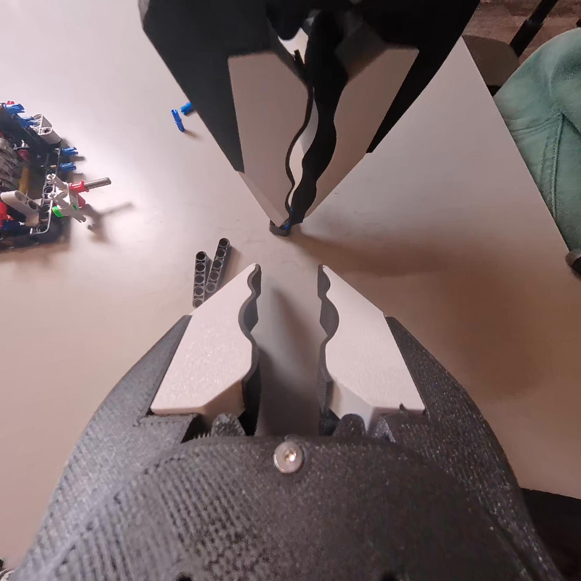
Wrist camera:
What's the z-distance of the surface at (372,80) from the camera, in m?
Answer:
0.083 meters.
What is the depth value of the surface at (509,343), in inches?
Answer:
6.1 inches.
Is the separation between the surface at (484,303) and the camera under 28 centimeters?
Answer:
Yes.
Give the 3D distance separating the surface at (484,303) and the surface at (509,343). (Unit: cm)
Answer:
2.8 centimeters.
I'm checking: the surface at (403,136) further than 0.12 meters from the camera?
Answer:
Yes.
